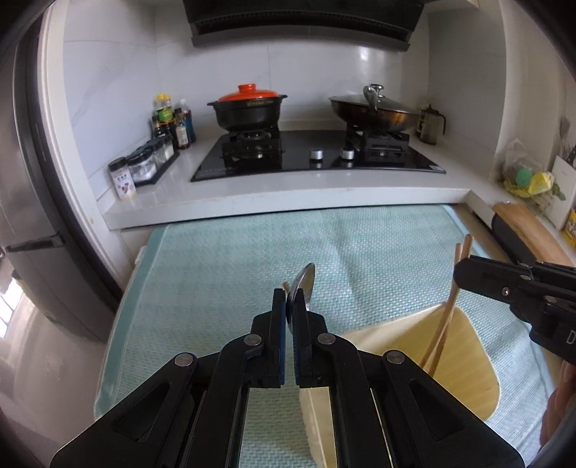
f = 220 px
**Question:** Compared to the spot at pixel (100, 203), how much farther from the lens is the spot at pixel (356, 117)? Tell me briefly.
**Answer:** 14.9cm farther.

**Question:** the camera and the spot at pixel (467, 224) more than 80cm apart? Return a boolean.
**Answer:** false

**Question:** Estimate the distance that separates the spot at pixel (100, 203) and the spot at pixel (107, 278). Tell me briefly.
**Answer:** The distance is about 22.6cm.

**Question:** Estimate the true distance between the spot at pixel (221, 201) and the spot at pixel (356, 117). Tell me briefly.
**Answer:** About 46.8cm.

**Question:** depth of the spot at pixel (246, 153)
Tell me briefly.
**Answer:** Roughly 61.5cm.

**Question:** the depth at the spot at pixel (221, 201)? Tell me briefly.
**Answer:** Depth: 45.6cm.

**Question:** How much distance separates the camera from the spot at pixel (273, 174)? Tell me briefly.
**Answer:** Maybe 52.1cm.

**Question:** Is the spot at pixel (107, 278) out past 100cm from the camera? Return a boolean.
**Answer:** false

